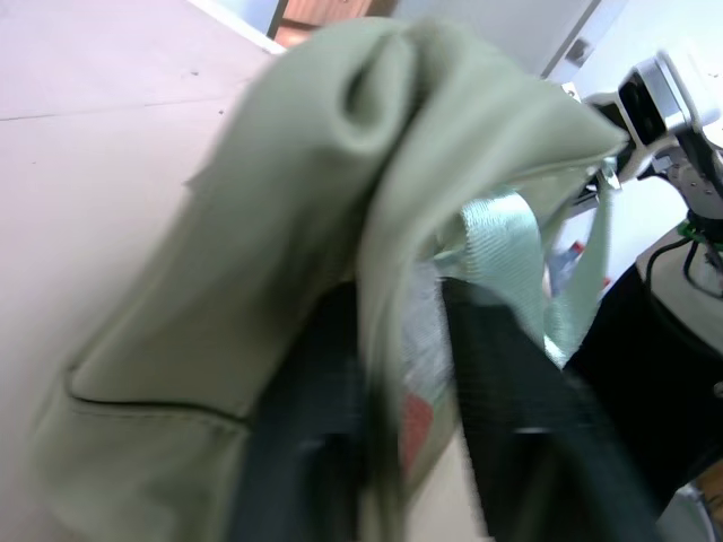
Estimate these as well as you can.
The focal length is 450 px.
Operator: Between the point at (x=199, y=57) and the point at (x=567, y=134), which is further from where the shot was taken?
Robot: point at (x=199, y=57)
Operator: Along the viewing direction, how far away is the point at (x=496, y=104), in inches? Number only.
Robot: 3.5
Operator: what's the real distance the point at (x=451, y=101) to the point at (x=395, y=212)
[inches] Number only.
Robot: 1.1
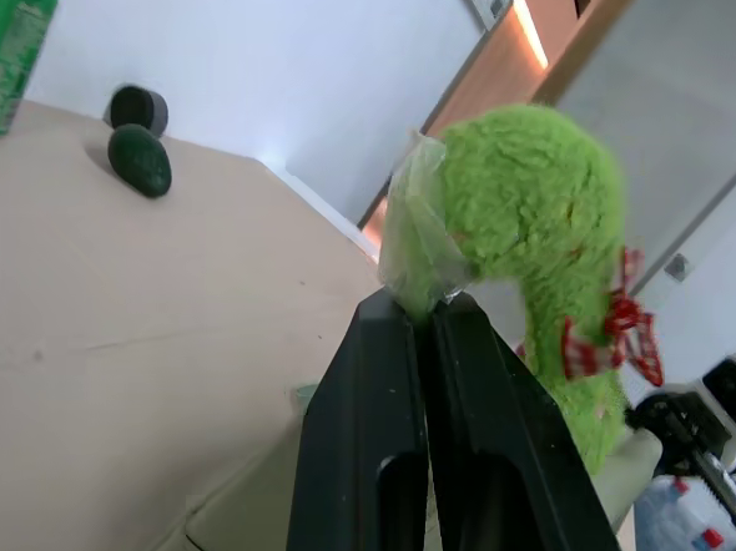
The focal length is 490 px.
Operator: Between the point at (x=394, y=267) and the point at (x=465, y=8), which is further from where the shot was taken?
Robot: point at (x=465, y=8)
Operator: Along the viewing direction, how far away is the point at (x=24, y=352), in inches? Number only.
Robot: 10.3
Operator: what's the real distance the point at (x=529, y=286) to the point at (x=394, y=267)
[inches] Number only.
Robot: 1.4
